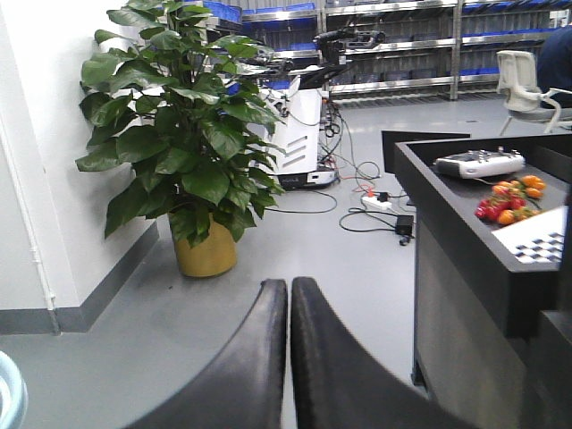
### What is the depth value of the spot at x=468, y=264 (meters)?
0.72 meters

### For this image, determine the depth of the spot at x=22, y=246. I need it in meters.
1.66 meters

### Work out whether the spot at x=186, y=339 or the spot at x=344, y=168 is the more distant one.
the spot at x=344, y=168

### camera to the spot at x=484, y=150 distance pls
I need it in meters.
1.20 meters

